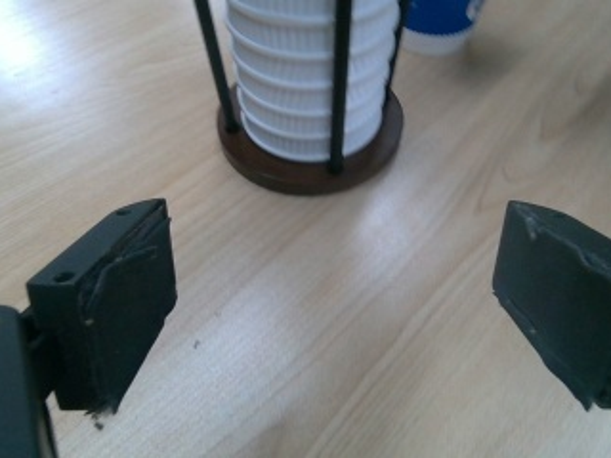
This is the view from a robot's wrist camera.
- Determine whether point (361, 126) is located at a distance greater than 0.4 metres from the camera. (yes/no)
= No
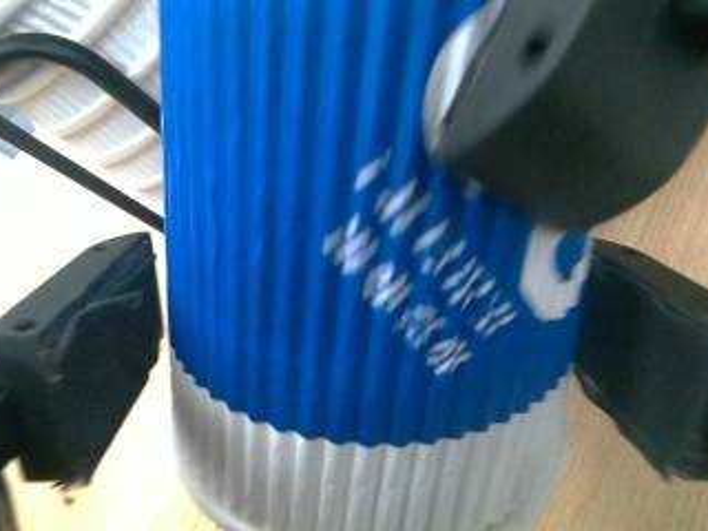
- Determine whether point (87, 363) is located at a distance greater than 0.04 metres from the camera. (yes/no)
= Yes
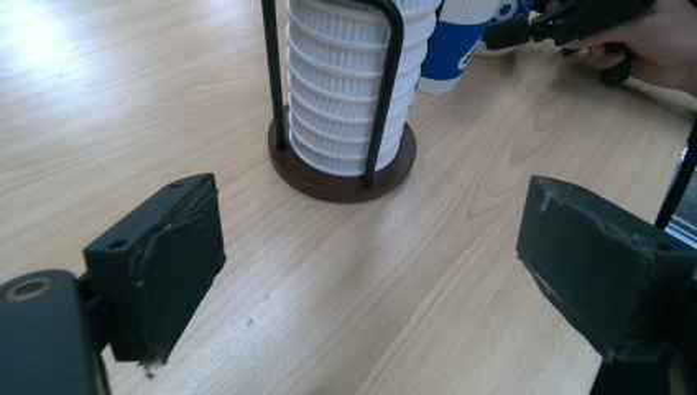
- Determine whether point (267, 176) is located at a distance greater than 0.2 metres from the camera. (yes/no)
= Yes
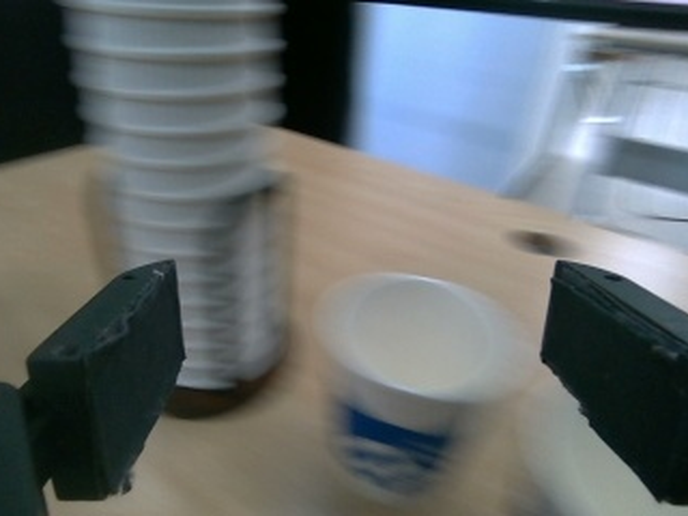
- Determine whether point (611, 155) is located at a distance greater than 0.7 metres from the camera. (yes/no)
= Yes
